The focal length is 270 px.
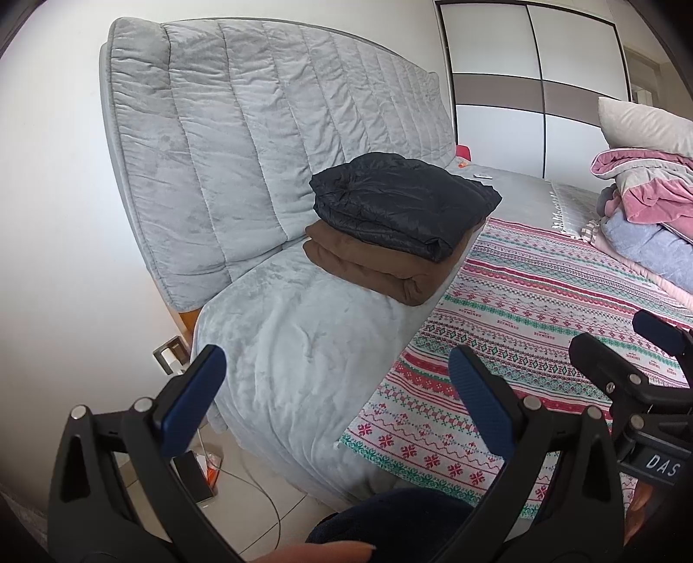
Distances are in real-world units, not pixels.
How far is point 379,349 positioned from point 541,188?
4.309 ft

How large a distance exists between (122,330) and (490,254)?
91.4 cm

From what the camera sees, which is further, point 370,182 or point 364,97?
point 364,97

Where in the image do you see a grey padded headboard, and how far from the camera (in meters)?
(243, 130), 0.441 meters

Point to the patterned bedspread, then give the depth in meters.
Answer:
(520,311), 0.383 meters

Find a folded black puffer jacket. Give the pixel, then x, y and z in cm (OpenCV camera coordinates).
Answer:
(402, 203), at (11.2, -12.1, 42.7)

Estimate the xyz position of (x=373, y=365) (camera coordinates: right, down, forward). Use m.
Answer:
(0.050, 0.119, 0.335)

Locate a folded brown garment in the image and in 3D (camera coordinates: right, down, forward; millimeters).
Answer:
(367, 268), at (57, -12, 471)

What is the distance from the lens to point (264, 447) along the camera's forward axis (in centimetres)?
34.0

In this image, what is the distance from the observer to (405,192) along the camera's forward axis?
1.450 ft

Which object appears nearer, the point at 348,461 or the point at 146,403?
the point at 146,403

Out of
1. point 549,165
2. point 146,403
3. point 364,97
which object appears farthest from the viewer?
point 549,165

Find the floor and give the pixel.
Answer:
(243, 498)

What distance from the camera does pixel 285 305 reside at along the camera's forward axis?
1.457 ft

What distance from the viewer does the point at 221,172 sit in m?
0.418

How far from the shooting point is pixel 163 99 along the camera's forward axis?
0.311 m

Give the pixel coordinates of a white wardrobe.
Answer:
[520,79]

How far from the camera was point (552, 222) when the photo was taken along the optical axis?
0.667 m

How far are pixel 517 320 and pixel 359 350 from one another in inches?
10.66

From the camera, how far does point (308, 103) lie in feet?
1.836

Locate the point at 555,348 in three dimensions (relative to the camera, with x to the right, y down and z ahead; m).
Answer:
(0.340, 0.114, 0.297)

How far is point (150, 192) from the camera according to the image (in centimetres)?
32.7

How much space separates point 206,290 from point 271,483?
2.171 feet
